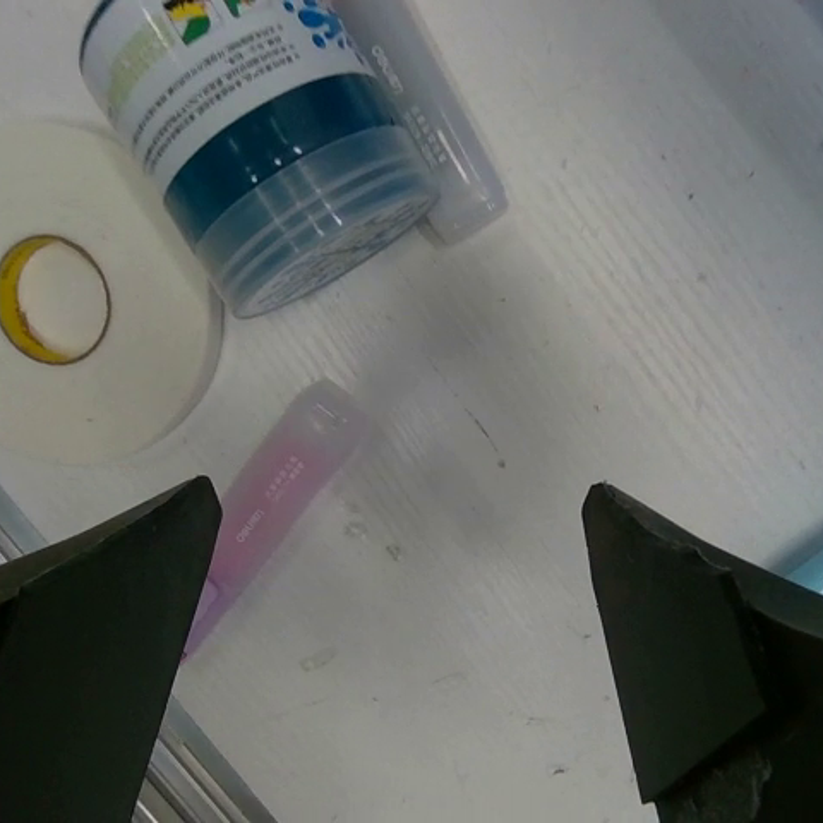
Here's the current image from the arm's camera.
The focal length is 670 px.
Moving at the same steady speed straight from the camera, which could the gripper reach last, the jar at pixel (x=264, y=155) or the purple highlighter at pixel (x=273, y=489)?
the purple highlighter
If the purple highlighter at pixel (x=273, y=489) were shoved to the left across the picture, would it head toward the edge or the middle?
the edge
